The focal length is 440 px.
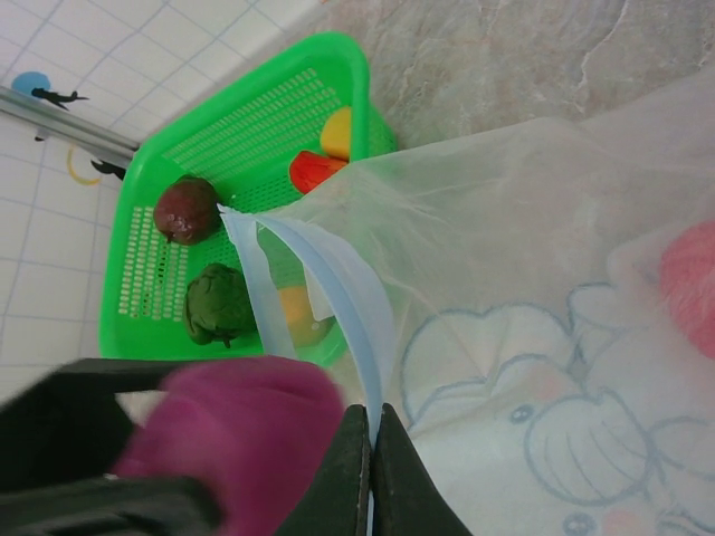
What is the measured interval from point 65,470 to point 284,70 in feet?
1.048

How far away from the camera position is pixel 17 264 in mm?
658

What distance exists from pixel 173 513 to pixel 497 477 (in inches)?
8.27

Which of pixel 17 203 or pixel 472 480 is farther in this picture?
pixel 17 203

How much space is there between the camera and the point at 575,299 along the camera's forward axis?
10.27 inches

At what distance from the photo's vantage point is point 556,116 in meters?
0.309

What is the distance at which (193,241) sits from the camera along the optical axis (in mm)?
519

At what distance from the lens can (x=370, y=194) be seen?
328 millimetres

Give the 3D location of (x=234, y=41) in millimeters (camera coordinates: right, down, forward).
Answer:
(-177, -314, 601)

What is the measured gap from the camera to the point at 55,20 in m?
0.556

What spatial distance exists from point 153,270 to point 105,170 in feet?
1.283

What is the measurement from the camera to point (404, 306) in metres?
0.305

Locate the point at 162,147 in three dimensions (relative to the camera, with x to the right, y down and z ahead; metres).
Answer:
(-0.222, -0.135, 0.485)

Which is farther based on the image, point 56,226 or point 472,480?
point 56,226

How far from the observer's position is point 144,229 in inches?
20.71

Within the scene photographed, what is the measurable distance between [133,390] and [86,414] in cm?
2.1

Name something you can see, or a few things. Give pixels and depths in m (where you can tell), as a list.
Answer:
- green basket (247, 124): 0.431 m
- light-blue zipper (348, 290)

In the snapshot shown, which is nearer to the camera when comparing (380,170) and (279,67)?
(380,170)
